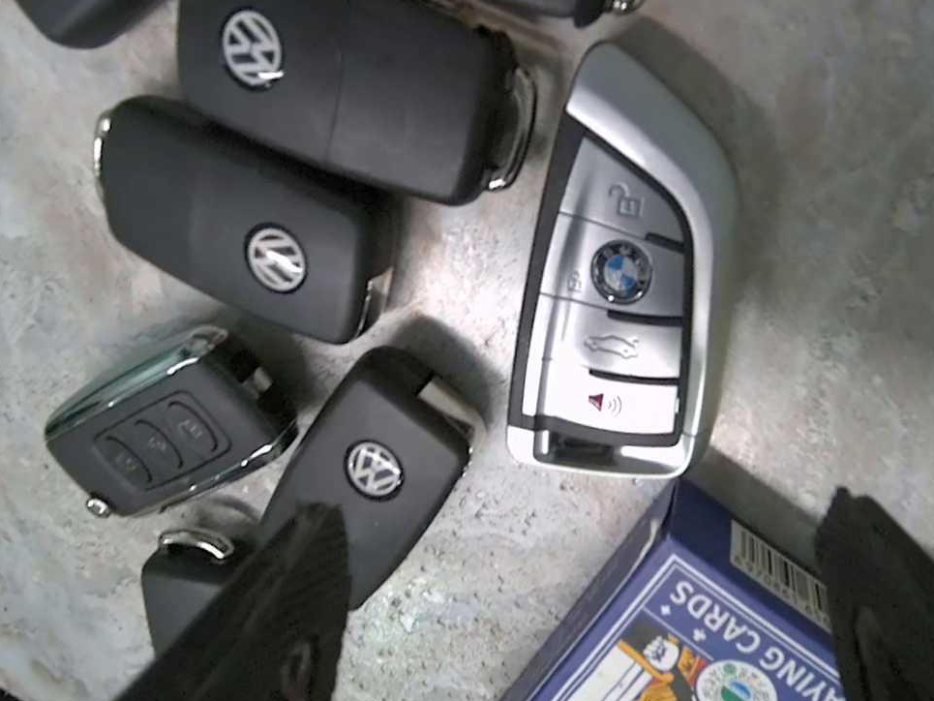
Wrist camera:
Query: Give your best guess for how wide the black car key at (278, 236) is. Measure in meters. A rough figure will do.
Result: I'd put it at 0.03 m.
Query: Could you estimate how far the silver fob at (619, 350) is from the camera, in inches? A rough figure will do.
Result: The camera is 5 in from the silver fob at (619, 350).
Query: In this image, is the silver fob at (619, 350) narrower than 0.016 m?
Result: Nope.
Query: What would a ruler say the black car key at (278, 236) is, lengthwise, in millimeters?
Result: I'd put the black car key at (278, 236) at 66 mm.
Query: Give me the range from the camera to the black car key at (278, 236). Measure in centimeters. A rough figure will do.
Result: Roughly 13 cm.
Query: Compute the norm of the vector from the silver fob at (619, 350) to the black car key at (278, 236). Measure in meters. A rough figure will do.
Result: Approximately 0.07 m.
